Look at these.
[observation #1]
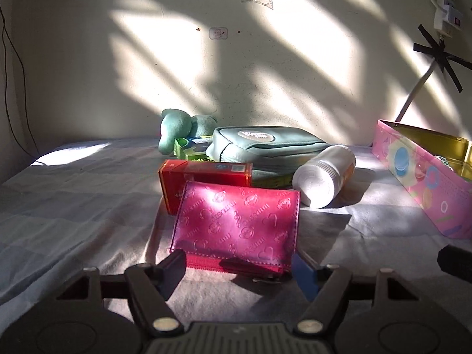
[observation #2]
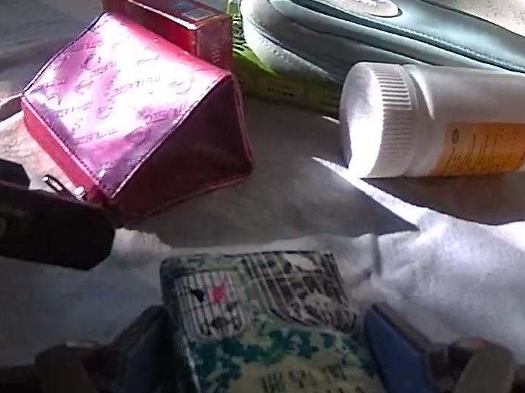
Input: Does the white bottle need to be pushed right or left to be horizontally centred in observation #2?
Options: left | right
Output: left
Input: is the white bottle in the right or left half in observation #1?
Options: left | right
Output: right
